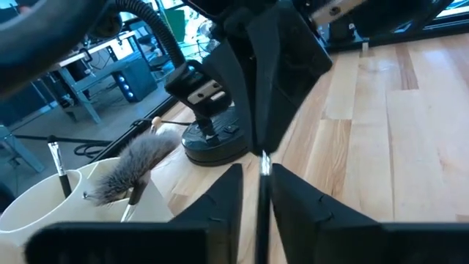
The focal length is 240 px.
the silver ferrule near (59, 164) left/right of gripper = left
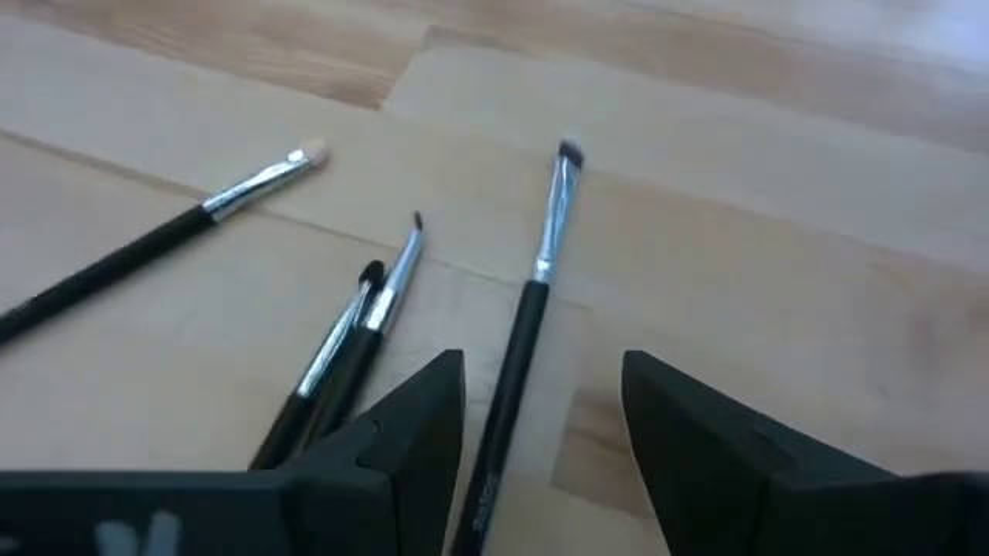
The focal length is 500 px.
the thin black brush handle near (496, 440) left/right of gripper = left
